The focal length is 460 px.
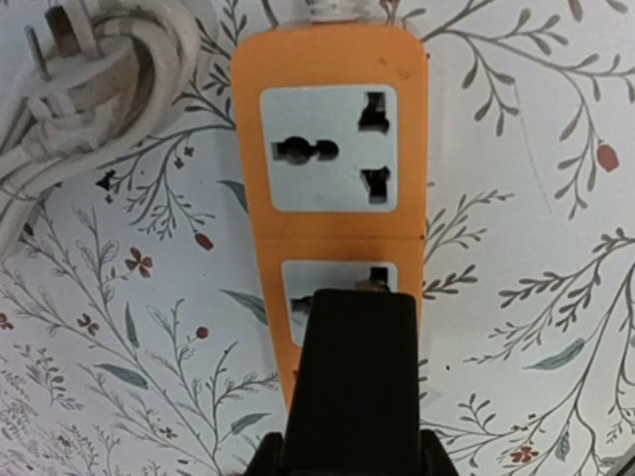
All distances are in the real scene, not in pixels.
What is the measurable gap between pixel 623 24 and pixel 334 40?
9.0 cm

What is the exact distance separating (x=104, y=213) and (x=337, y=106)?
118 mm

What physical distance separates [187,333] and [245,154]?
0.114m

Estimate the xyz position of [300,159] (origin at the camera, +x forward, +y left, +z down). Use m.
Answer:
(0.116, 0.005, -0.020)

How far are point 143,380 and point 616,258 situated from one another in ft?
0.761

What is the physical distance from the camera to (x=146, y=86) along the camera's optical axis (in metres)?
0.125

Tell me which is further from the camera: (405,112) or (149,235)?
(149,235)

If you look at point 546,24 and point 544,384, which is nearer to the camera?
point 546,24

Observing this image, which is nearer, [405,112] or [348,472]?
[348,472]

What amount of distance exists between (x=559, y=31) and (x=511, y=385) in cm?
14.7

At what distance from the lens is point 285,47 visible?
101 millimetres

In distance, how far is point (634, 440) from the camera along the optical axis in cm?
19.5

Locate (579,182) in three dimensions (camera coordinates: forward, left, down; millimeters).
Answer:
(133, -87, -18)

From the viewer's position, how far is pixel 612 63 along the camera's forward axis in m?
0.112

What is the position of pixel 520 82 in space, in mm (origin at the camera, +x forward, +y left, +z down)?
(122, -61, -47)

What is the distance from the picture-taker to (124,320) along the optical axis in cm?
20.6

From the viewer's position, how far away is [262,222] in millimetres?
126

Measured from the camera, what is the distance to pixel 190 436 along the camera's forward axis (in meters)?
0.249

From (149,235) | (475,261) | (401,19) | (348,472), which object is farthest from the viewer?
(149,235)

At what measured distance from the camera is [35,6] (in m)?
0.134

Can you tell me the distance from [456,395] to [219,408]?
0.397ft

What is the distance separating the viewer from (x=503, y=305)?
163 mm

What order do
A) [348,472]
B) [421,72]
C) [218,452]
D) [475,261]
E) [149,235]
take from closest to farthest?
[348,472] → [421,72] → [475,261] → [149,235] → [218,452]
